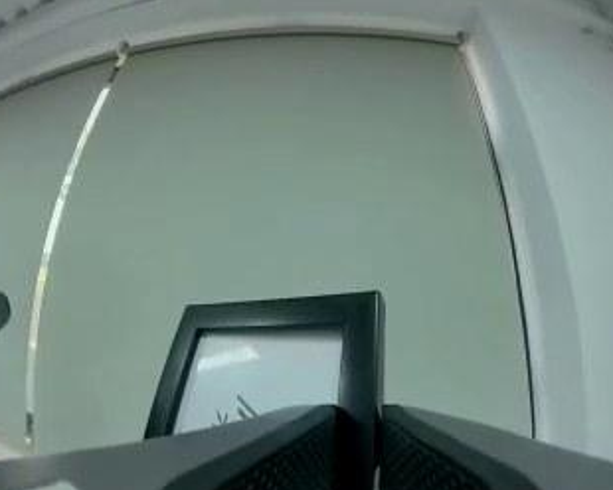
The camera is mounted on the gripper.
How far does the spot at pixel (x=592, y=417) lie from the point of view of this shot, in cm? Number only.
47.6
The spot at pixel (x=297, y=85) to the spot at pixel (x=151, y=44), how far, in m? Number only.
0.871
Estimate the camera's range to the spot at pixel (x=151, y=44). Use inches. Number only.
52.3
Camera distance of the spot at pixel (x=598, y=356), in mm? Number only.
526
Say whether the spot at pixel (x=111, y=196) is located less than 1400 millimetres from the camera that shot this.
Yes.
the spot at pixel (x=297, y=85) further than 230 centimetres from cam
No.
